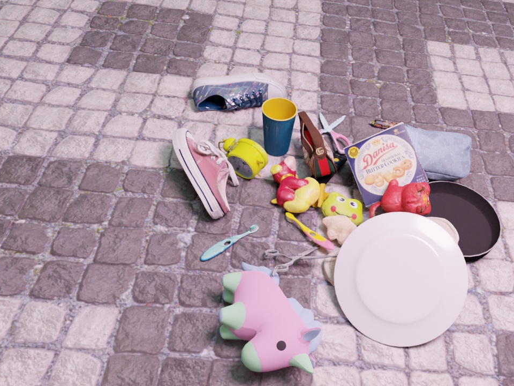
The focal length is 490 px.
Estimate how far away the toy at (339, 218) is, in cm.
102.5
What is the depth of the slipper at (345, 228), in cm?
95.7
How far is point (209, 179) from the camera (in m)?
0.99
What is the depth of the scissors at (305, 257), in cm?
92.7
